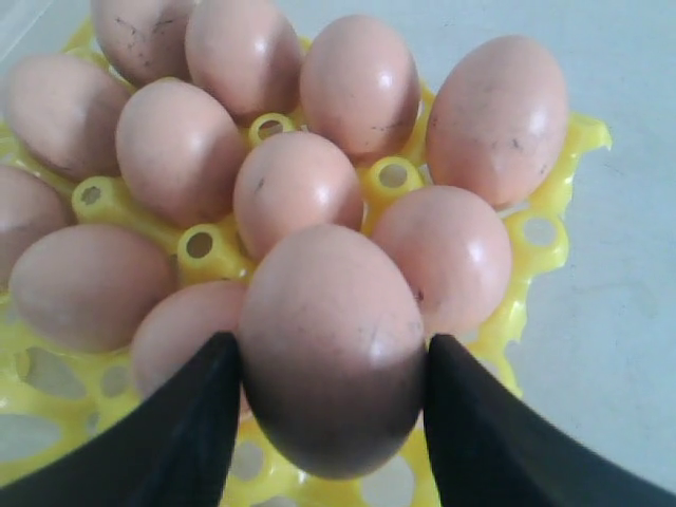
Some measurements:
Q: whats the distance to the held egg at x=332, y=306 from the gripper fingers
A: My estimate: 0.03 m.
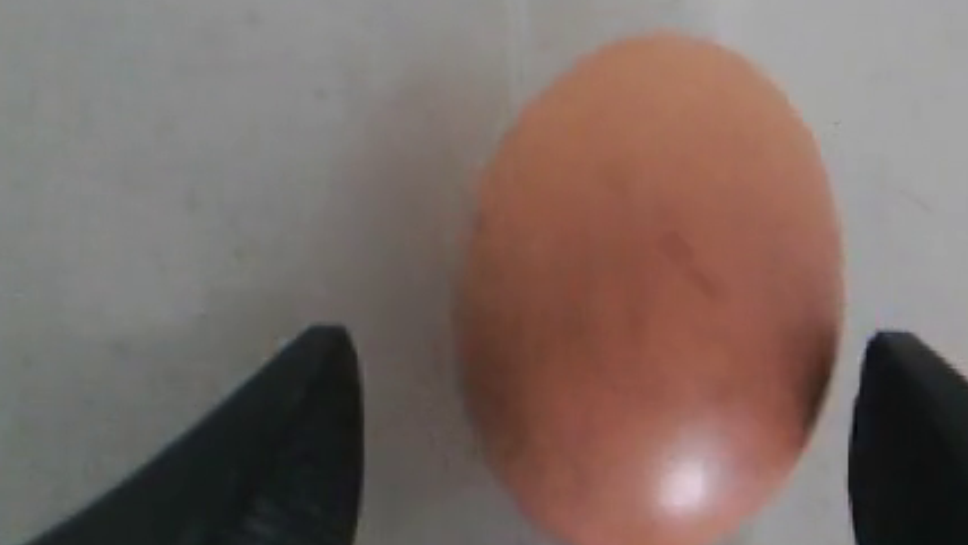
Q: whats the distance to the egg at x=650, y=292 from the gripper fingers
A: My estimate: 0.02 m.
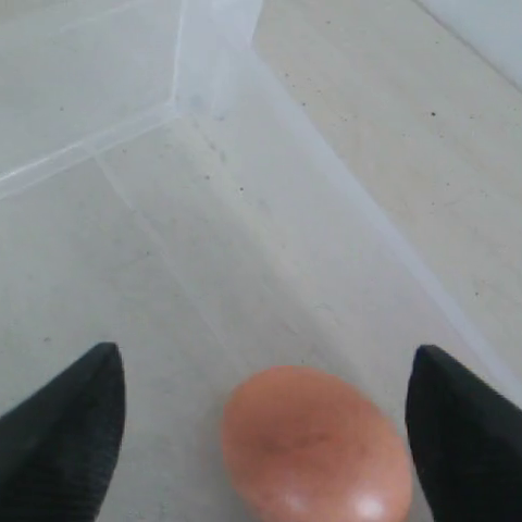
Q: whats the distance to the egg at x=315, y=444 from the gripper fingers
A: My estimate: 0.03 m.
